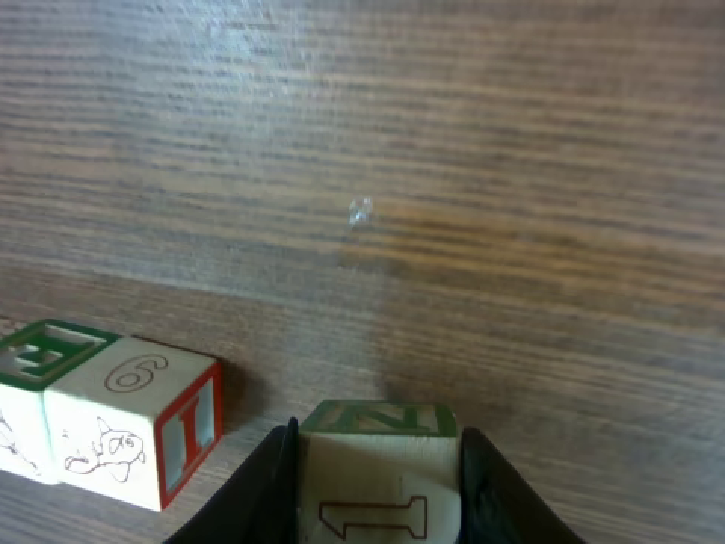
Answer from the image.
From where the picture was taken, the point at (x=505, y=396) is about 118 mm away.
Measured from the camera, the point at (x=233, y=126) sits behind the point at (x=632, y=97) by 24 mm.
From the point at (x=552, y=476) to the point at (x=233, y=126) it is 116 mm.
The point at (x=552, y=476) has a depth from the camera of 122 mm.
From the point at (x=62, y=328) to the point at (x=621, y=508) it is 162 mm.
